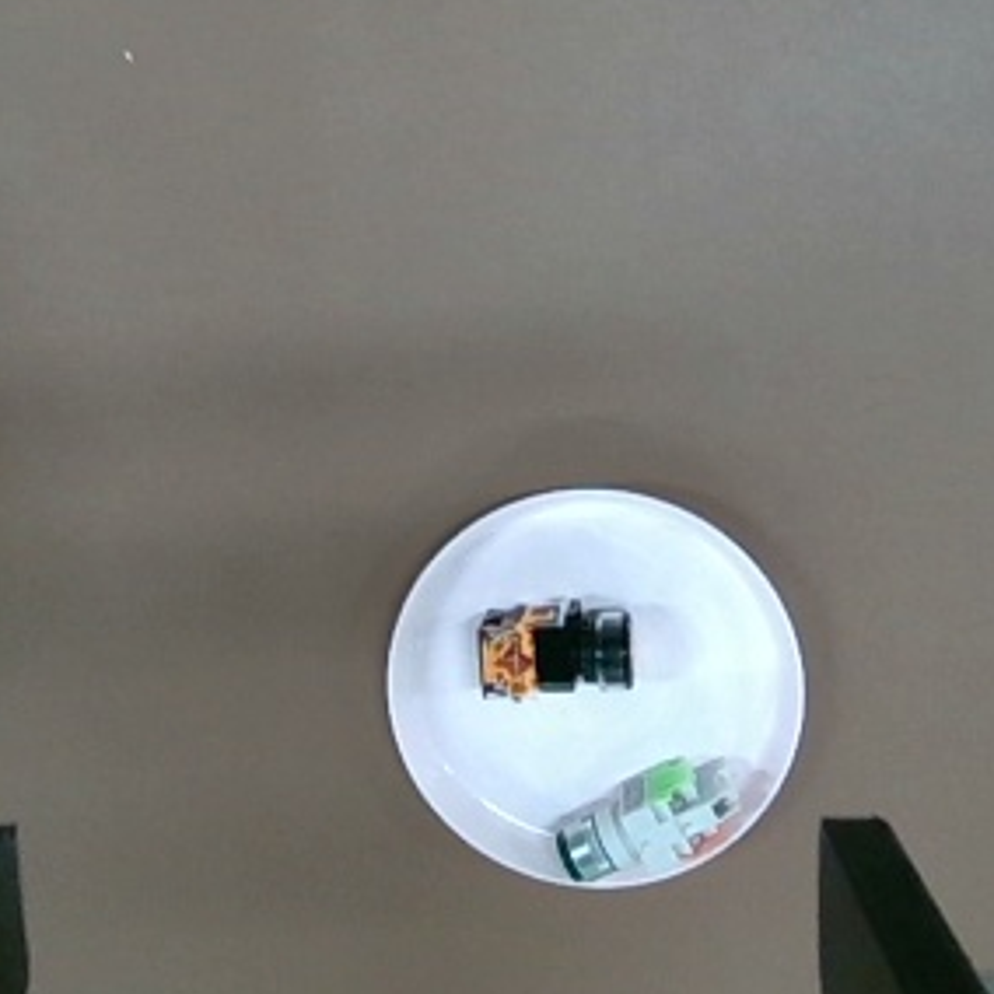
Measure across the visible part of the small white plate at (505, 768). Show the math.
Physical span ≈ 18.2 cm
Edge pixels: (398, 734), (789, 625)
Span in pixels = √((789 - 398)² + (734 - 625)²) = 406 px
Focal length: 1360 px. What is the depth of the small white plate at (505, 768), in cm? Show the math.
Depth = focal length · physical span / span in pixels = 1360 · 18.2 / 406 = 61.0 cm
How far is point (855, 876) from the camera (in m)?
0.134
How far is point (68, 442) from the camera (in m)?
0.626
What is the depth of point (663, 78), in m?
0.579
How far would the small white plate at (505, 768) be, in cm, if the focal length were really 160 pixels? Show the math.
Depth = focal length · physical span / span in pixels = 160 · 18.2 / 406 = 7.2 cm
